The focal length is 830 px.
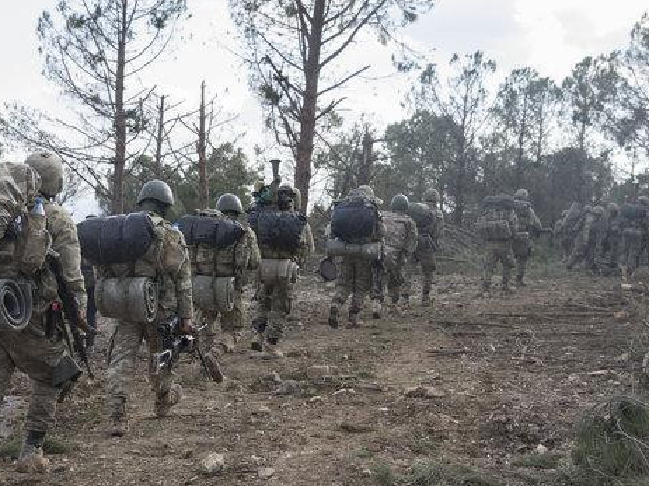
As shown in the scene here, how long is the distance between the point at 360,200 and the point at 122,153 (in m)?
7.88

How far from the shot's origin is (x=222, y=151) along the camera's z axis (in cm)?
2025

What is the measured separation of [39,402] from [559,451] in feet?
11.0

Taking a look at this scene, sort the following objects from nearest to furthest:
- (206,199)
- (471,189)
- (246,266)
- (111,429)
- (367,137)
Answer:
(111,429) → (246,266) → (206,199) → (367,137) → (471,189)

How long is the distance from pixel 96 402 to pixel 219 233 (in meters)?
2.16

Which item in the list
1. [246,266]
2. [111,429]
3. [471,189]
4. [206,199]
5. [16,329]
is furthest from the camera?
[471,189]

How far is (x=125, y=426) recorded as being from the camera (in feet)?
20.5

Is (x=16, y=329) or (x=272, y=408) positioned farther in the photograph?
(x=272, y=408)

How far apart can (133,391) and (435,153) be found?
26.1 m

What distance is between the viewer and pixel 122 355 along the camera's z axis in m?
6.37

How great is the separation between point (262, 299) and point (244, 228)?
1.56 m

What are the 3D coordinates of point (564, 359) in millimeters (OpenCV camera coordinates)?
(2572, 1259, 9120)

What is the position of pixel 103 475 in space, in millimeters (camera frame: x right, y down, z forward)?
(-1384, 1455, 5050)

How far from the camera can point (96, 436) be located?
6033 mm

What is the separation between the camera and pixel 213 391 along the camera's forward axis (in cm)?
766

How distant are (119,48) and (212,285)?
10.3 meters

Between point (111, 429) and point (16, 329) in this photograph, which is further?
point (111, 429)

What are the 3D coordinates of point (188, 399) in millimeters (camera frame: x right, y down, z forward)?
(-1217, 1406, 7311)

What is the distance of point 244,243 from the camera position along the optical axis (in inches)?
340

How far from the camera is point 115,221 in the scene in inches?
246

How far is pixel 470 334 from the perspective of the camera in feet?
36.4

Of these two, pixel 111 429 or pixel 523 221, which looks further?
pixel 523 221

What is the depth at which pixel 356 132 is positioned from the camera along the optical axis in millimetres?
22581
